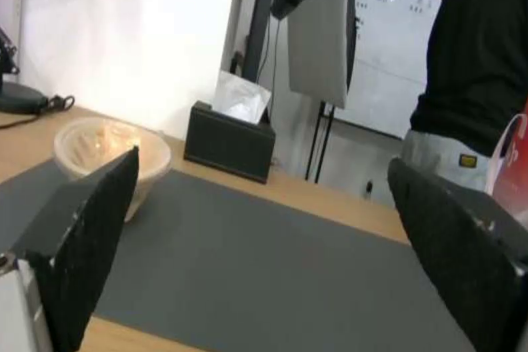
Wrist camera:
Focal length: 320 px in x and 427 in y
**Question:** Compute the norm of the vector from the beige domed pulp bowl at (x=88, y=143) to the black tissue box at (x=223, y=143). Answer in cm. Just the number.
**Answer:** 31

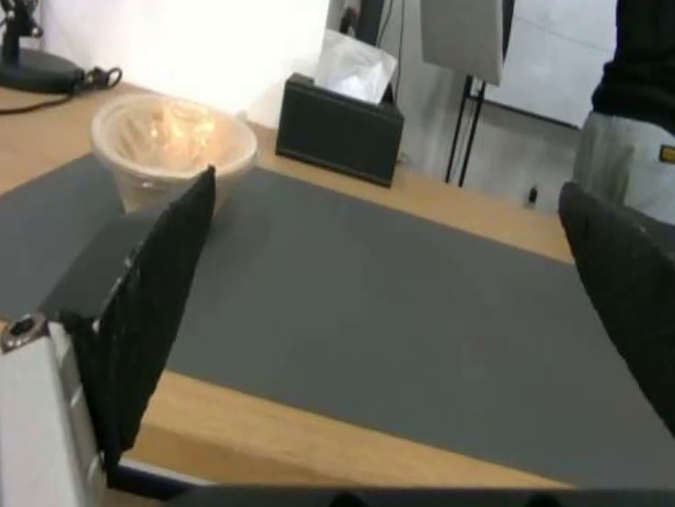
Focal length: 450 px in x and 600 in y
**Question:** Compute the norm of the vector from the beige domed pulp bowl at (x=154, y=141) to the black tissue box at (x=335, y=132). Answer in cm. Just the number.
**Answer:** 30

